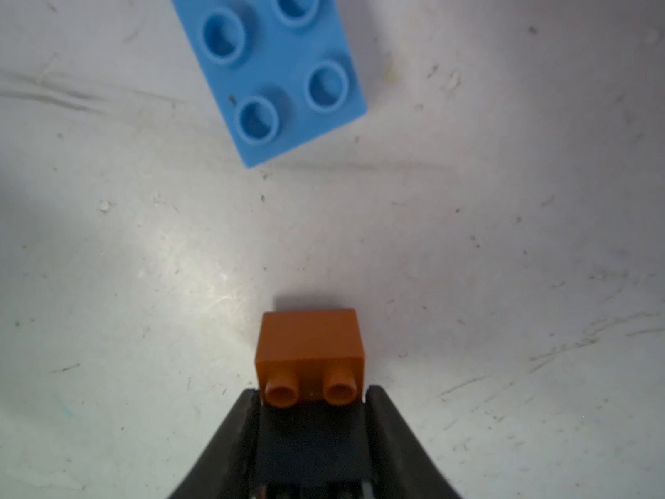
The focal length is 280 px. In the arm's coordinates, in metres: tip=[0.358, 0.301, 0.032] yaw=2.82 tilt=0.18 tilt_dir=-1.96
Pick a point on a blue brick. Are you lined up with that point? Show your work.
Blue brick: at (283, 77)
Spot straight below the gripper: (311, 370)
Gap right in the picture ≈ -0.007 m
Gap up in the picture ≈ 0.090 m
Picture right, in the arm's axes = (cos(yaw), sin(yaw)) = (cos(2.82), sin(2.82)) = (-0.949, 0.316)
Picture up, in the arm's axes = (-sin(yaw), cos(yaw)) = (-0.316, -0.949)
Move = gap right × picture right + gap up × picture up = -0.007 × (-0.949, 0.316) + 0.090 × (-0.316, -0.949) = (-0.022, -0.088) m
New position = tip + move = (0.358, 0.301) + (-0.022, -0.088) = (0.336, 0.213) m
Distance to move = √((-0.022)² + (-0.088)²) = 0.091 m
Lined up (within 0.02 m)? 0.091 ≥ 0.02, so no
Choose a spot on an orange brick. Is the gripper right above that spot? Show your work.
Orange brick: at (311, 341)
Spot straight below the gripper: (311, 370)
Gap right in the picture ≈ 0.000 m
Gap up in the picture ≈ 0.025 m
Picture right, in the arm's axes = (cos(yaw), sin(yaw)) = (cos(2.82), sin(2.82)) = (-0.949, 0.316)
Picture up, in the arm's axes = (-sin(yaw), cos(yaw)) = (-0.316, -0.949)
Move = gap right × picture right + gap up × picture up = 0.000 × (-0.949, 0.316) + 0.025 × (-0.316, -0.949) = (-0.008, -0.024) m
New position = tip + move = (0.358, 0.301) + (-0.008, -0.024) = (0.350, 0.277) m
Distance to move = √((-0.008)² + (-0.024)²) = 0.025 m
Lined up (within 0.02 m)? 0.025 ≥ 0.02, so no
